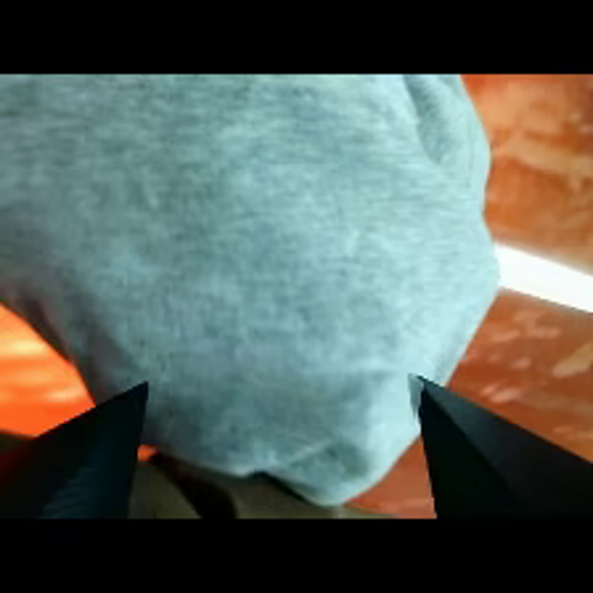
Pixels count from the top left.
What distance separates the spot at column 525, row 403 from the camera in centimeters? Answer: Approximately 34.8 cm
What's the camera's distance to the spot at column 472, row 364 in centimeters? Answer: Approximately 32.1 cm
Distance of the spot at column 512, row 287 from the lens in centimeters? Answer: Approximately 32.3 cm
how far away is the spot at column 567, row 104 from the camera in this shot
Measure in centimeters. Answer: Approximately 31.5 cm
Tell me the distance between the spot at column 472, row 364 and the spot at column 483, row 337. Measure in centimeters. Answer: Approximately 1.4 cm
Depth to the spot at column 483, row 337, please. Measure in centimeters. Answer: Approximately 32.0 cm
